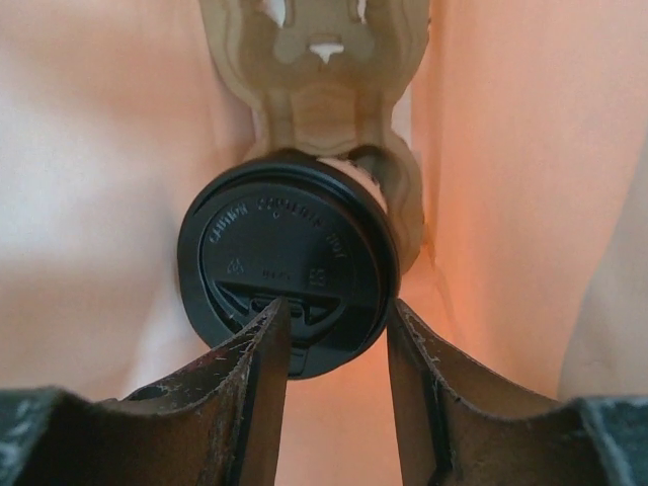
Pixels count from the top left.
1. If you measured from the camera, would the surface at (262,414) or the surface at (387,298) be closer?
That would be the surface at (262,414).
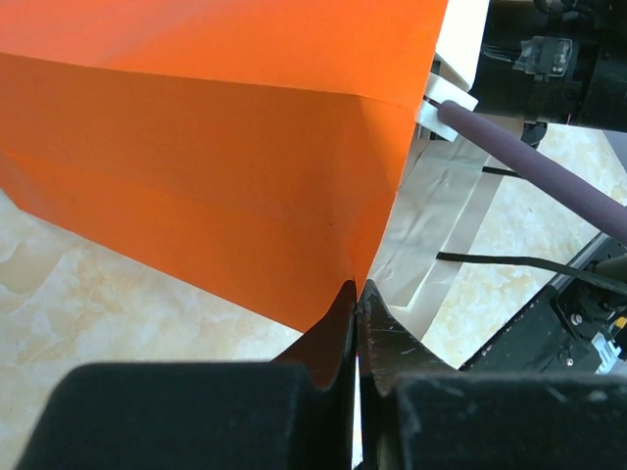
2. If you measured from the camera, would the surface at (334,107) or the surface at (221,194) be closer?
That would be the surface at (334,107).
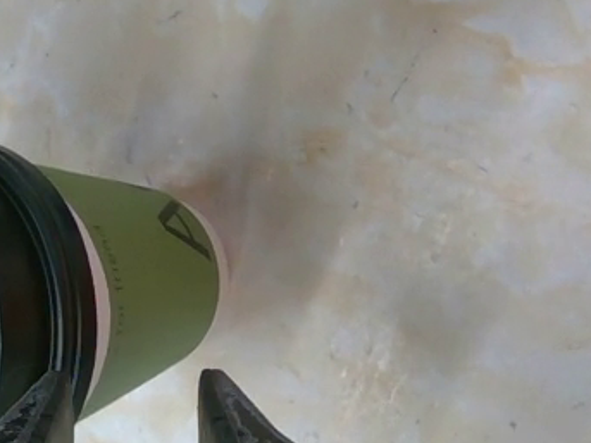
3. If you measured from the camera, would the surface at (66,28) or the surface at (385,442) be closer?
That would be the surface at (385,442).
